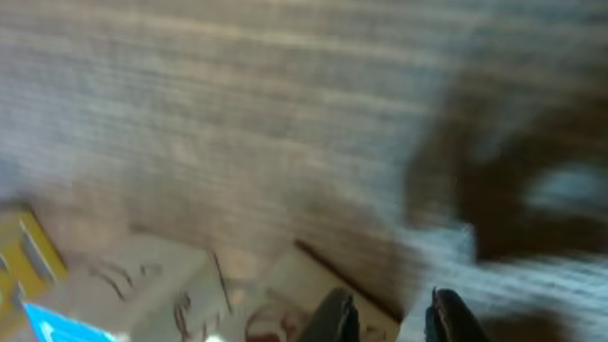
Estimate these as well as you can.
Operator: How far is the point at (79, 217) from where the picture was taken?
Robot: 0.166 meters.
Operator: How far into the scene is the point at (419, 114), counting from the camera?
Robot: 0.092 meters.
Operator: Distance of the point at (603, 57) from the lens?
Robot: 0.072 meters.
Operator: Looking at this photo, would you say the point at (156, 242) is nearer to the camera than the point at (550, 4)? Reply YES or NO.
Robot: NO.
